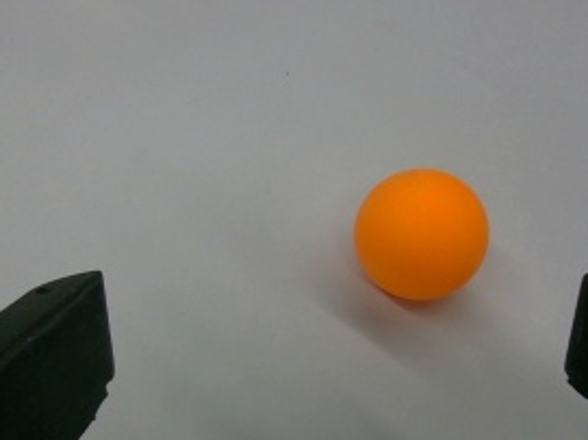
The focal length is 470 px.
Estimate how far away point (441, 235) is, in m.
0.13
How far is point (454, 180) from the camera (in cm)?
13.7
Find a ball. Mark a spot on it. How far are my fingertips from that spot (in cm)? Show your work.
Where the fingertips would meet: pixel (336, 286), depth ≈ 11.2 cm
Ball: pixel (422, 233), depth ≈ 12.9 cm
Forward = object depth − fingertip depth = 12.9 − 11.2 = 1.7 cm
Right of the fingertips ≈ 2.5 cm
Down from the fingertips ≈ -1.4 cm
Distance = √(forward² + right² + down²) = √(1.7² + 2.5² + (-1.4)²) = 3.3 cm
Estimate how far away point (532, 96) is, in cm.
21.5
